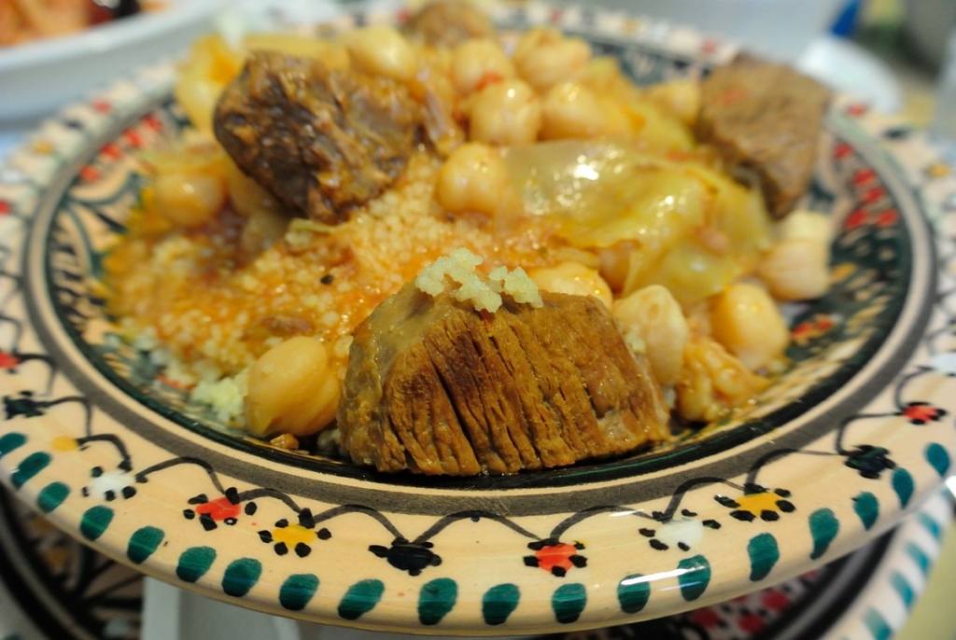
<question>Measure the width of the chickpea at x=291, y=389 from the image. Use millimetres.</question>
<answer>~15 millimetres</answer>
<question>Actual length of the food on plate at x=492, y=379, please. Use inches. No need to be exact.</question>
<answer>~2 inches</answer>
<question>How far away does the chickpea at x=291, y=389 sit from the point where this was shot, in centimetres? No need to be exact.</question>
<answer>~13 centimetres</answer>
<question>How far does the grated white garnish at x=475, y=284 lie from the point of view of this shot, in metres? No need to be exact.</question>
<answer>~0.12 metres</answer>
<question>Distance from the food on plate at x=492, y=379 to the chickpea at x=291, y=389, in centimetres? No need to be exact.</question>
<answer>~3 centimetres</answer>
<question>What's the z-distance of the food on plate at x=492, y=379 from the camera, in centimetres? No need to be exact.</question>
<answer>~13 centimetres</answer>
